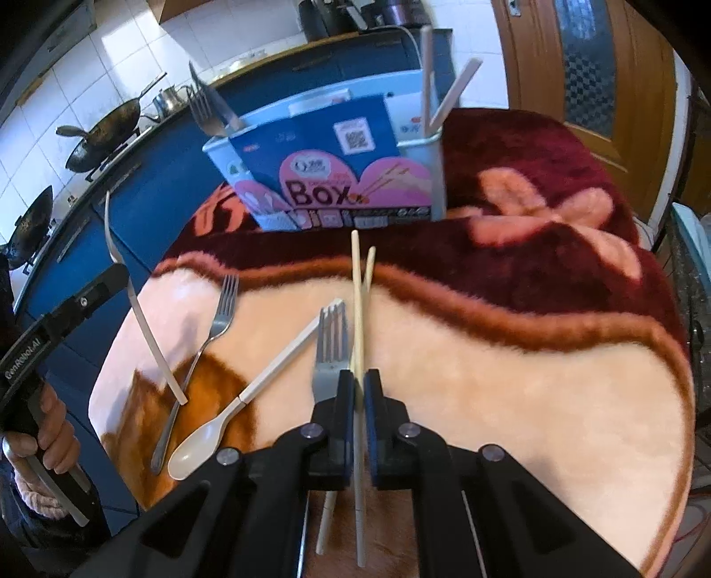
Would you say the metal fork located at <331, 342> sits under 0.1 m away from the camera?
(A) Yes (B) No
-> B
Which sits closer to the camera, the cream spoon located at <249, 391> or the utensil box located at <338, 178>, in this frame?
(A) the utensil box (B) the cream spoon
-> B
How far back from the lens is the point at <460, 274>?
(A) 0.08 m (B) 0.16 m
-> B
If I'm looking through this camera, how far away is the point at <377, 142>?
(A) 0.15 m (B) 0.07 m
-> A
